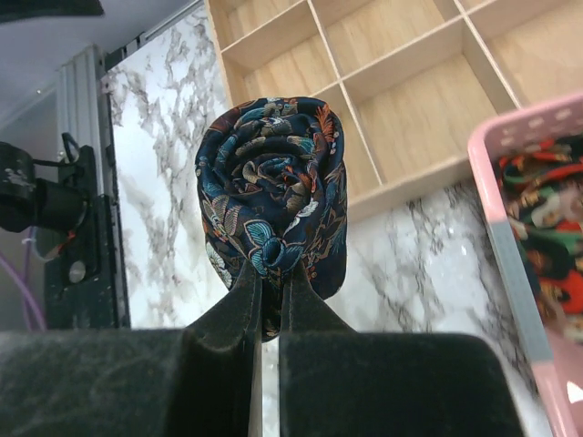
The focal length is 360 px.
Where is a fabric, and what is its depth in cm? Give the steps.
Location: (271, 173)
Opposite edges: (202, 222), (345, 214)
Size in pixels = √((345 - 202)² + (222 - 214)²) = 143 px
Real size ≈ 5.8 cm
Depth = focal length · real size / size in pixels = 360 · 5.8 / 143 = 14.6 cm
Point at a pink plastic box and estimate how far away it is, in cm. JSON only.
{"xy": [543, 118], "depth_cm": 22.2}
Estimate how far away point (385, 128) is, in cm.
33.8
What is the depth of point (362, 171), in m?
0.34
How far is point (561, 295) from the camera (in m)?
0.20
